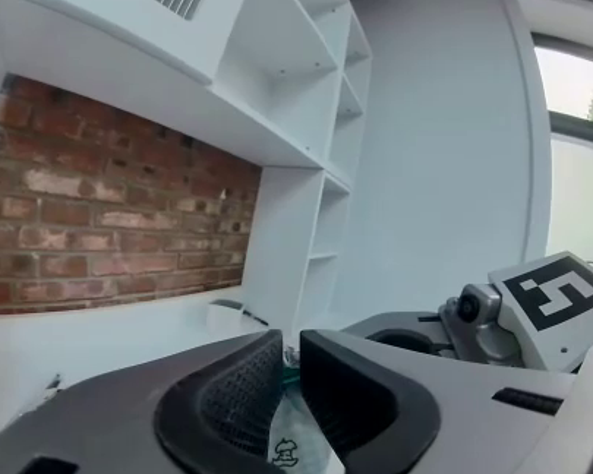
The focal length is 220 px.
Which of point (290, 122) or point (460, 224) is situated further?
point (460, 224)

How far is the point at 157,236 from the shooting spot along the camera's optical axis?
545 millimetres

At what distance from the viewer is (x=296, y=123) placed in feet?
2.076

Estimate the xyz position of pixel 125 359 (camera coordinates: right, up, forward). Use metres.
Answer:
(-0.347, -0.259, 0.358)

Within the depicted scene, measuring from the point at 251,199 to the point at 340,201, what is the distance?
0.353 metres

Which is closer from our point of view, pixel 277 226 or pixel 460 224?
pixel 277 226

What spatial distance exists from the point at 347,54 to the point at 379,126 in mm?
384

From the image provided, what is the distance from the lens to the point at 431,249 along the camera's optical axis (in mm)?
781

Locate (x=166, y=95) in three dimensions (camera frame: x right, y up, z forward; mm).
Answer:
(-208, 225, 283)

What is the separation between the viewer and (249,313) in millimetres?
726

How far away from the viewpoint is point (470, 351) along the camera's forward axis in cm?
10.4

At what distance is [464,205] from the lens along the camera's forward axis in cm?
74.5

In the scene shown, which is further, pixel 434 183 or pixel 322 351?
pixel 434 183

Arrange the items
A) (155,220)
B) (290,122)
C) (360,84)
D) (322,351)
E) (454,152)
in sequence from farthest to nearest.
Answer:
(360,84) → (454,152) → (290,122) → (155,220) → (322,351)

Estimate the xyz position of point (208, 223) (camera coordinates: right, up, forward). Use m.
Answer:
(-0.285, 0.043, 0.688)

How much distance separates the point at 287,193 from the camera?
66.5cm

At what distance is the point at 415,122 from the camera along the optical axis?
787mm

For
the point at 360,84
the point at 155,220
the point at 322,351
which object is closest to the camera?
the point at 322,351

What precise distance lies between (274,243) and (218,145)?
1.088ft

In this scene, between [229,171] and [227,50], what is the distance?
381mm

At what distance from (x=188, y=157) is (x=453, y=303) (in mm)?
661

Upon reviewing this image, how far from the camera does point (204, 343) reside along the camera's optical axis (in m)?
0.505

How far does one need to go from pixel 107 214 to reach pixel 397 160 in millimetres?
960
